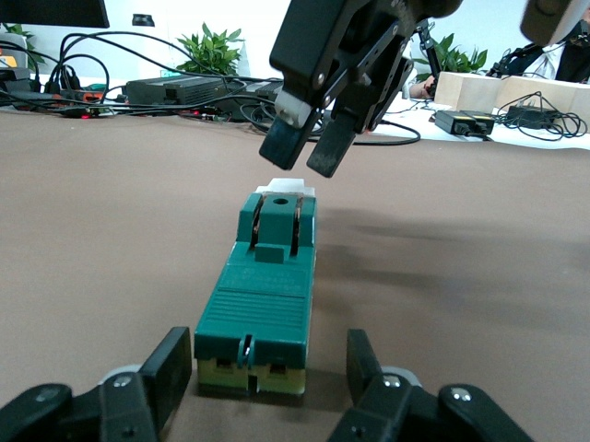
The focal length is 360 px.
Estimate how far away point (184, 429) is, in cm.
13.1
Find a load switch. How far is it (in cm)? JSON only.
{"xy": [264, 296], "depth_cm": 15.6}
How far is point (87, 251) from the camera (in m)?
0.236
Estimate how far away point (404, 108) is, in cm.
94.5
